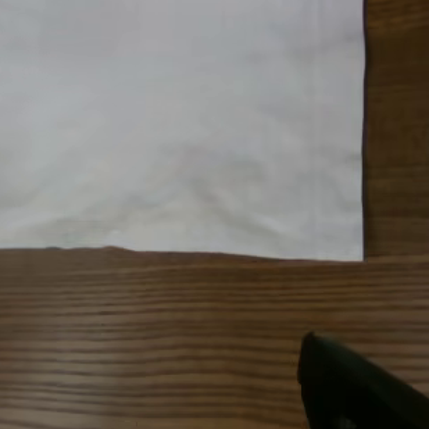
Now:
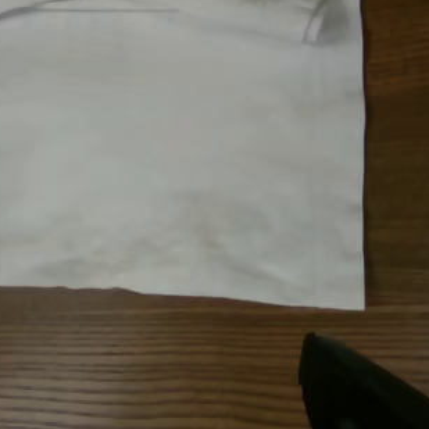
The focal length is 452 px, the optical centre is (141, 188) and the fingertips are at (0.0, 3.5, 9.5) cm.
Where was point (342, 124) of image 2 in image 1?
[340, 69]
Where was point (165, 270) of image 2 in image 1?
[161, 226]
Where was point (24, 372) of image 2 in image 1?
[20, 335]
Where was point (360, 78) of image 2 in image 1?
[360, 19]
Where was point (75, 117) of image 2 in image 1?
[64, 71]
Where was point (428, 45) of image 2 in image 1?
out of view
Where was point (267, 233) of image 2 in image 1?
[264, 187]
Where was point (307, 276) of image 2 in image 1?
[305, 229]
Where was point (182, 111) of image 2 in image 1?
[174, 61]
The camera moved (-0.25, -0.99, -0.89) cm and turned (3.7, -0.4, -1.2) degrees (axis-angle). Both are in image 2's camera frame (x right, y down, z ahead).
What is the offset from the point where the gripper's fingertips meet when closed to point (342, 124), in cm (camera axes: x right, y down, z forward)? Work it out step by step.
In image 1: (340, 69)
Lens distortion: small
Without the rotation = (340, 69) rotated by (-3.7, 0.4, 1.2) degrees = (343, 104)
Disparity in y = 104 − 124 = -20 px
Pixels from centre = 104 − 188 = -84 px
Depth = (focal length × move down − pixels from centre × move ahead) / disparity = (452 × (-0.99) − (-84) × (-0.89)) / (-20) = (-447.48 − 74.76) / (-20) = -522.24 / (-20) = 26.1 cm
Right of the camera = (x − centre x) × depth / focal length = (342 − 141) × 26.1 / 452 = 11.6 cm
Down from the camera = (y − centre y) × depth / focal length = (124 − 188) × 26.1 / 452 = -3.7 cm
From the fingertips = (right, down, depth) − fingertips = (11.6, -3.7, 26.1) − (0.0, 3.5, 9.5) = (11.6, -7.2, 16.6) cm
Is that point where the fingertips would close? no
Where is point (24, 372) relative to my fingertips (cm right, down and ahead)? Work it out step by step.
In image 1: (20, 335)
Lens distortion: small
Without the rotation = (20, 335) rotated by (-3.7, 0.4, 1.2) degrees = (17, 365)
Disparity in x = 17 − 24 = -7 px, too small to triangulate
Estimated depth ≈ 32.6 cm
Right of the camera = (x − centre x) × depth / focal length = (24 − 141) × 32.6 / 452 = -8.4 cm
Down from the camera = (y − centre y) × depth / focal length = (372 − 188) × 32.6 / 452 = 13.3 cm
From the fingertips = (right, down, depth) − fingertips = (-8.4, 13.3, 32.6) − (0.0, 3.5, 9.5) = (-8.4, 9.8, 23.1) cm
Is that point where the fingertips would close? no
